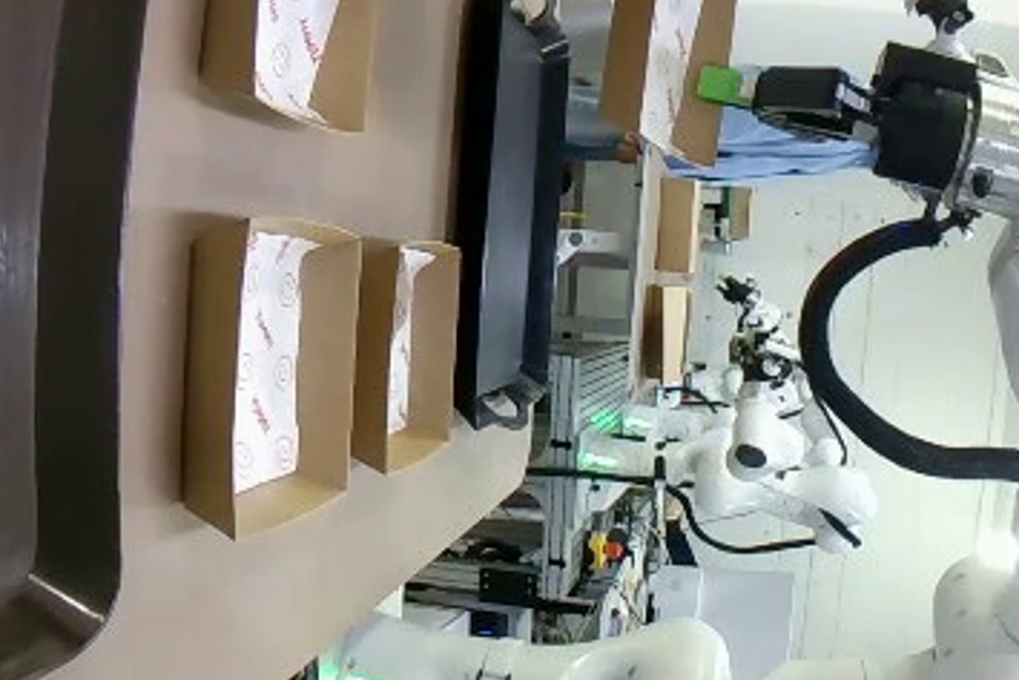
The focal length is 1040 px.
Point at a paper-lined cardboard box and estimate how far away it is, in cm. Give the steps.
Position in the image: (409, 279)
Endpoints: (399, 469), (412, 243)
Apparent span = sqrt((412 - 399)^2 + (469 - 243)^2) = 226 px
Real span ≈ 14.8 cm
Depth = focal length * real span / apparent span = 1040 * 14.8 / 226 = 68.1 cm
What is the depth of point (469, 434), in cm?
92.3
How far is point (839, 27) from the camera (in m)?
4.259
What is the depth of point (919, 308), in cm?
484.3
